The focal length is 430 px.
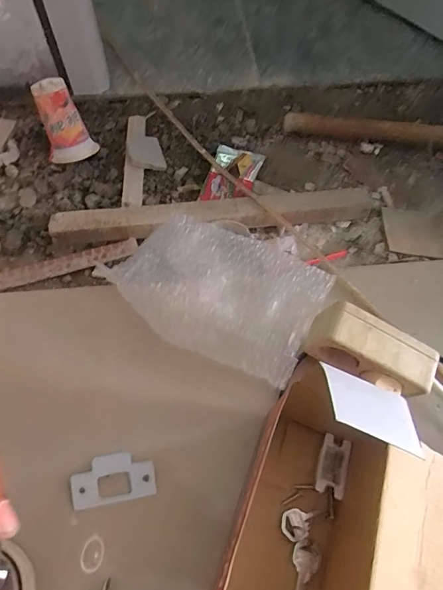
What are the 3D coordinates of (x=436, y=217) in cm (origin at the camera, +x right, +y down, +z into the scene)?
(27.6, -9.9, 54.8)

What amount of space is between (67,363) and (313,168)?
0.410 meters

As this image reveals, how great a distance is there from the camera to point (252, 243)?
0.432m

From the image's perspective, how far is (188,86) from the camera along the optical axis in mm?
712

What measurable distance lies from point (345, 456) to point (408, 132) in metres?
0.467

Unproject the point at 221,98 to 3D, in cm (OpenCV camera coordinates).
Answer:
(0.1, -32.2, 69.9)

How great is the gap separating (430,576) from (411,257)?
33.3 cm

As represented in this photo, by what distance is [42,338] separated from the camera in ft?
1.508

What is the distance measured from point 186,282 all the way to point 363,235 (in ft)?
0.836

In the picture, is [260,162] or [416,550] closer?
[416,550]

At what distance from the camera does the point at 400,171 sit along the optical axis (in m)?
0.599

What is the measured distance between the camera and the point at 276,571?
326 millimetres

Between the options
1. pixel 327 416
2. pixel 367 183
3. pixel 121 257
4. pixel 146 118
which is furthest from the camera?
pixel 146 118

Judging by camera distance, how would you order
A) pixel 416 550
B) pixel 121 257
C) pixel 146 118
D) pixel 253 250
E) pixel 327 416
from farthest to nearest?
pixel 146 118
pixel 121 257
pixel 253 250
pixel 327 416
pixel 416 550

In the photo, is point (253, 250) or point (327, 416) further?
point (253, 250)

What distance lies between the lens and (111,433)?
1.337ft

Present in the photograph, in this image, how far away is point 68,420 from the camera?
1.364 ft

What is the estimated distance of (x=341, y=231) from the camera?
0.549m

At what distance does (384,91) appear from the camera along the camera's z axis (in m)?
0.682

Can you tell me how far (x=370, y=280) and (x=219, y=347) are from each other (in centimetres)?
20.4

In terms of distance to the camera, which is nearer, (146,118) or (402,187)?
(402,187)

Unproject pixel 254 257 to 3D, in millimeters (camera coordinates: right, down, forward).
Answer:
(33, -37, 420)

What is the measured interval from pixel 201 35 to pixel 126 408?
0.764 metres
